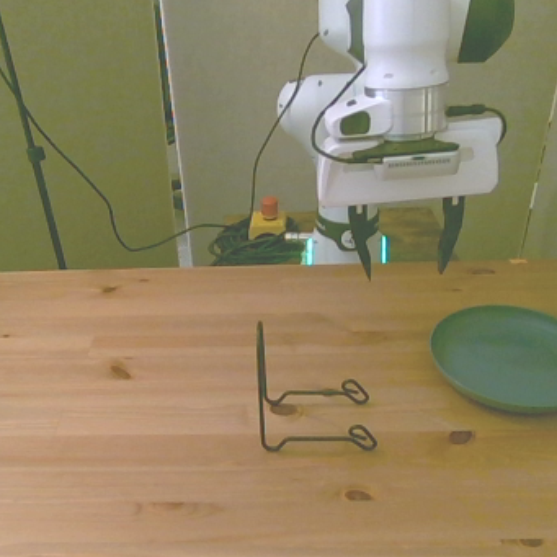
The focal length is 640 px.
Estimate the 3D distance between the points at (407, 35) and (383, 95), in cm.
6.1
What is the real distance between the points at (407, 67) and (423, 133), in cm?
6.7
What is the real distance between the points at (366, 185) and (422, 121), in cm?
9.1
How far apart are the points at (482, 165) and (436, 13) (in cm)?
16.9
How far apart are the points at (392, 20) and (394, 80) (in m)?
0.056
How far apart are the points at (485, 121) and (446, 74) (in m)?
0.076
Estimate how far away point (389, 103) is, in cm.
65.1
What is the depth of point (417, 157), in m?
0.698
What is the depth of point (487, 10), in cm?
67.6
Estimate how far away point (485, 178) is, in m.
0.705
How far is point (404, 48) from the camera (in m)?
0.622
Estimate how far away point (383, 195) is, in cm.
71.6
